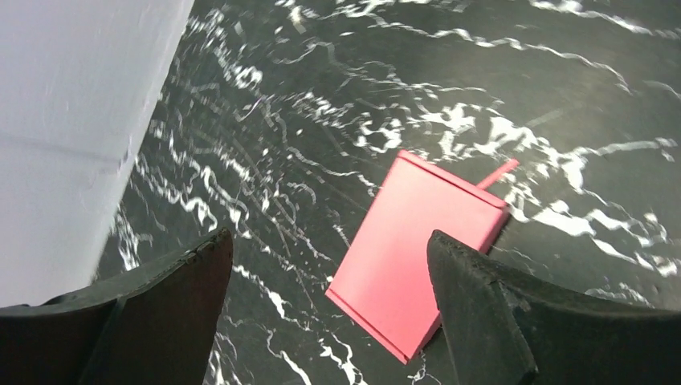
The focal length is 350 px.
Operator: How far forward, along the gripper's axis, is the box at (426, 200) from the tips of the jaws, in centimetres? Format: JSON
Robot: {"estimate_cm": 6.9}
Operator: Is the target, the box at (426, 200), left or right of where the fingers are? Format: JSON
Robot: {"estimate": "right"}
